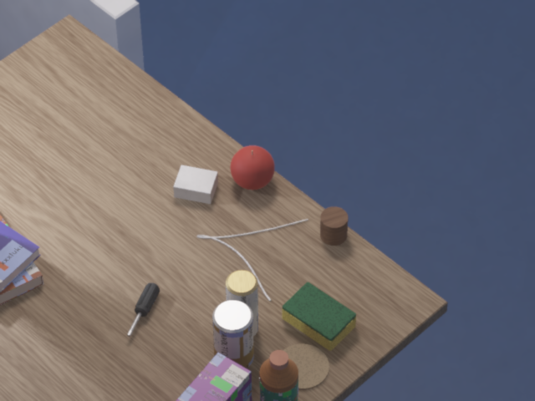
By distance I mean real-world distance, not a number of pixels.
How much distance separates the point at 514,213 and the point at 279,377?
1686 mm

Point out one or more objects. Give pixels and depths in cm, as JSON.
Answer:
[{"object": "cylinder", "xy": [333, 225], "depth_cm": 340.6}]

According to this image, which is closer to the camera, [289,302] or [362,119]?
[289,302]

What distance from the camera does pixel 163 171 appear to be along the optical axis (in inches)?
139.81

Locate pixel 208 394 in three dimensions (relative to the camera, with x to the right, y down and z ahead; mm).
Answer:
(-94, 309, 3128)

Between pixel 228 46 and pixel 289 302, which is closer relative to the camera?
pixel 289 302

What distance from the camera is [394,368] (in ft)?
14.502

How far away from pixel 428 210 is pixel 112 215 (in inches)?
54.69

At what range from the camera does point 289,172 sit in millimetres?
4786

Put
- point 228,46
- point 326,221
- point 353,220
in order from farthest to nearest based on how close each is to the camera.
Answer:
point 228,46, point 353,220, point 326,221

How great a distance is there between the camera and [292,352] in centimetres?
329.4

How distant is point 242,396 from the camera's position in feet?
10.410

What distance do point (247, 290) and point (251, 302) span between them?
3.1 centimetres

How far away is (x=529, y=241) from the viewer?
4.649 m

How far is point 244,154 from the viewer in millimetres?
3481

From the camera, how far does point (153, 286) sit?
335.8 cm

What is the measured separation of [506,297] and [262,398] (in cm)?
146.4

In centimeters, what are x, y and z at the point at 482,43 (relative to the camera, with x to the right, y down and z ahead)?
(55.4, -40.5, 505.8)
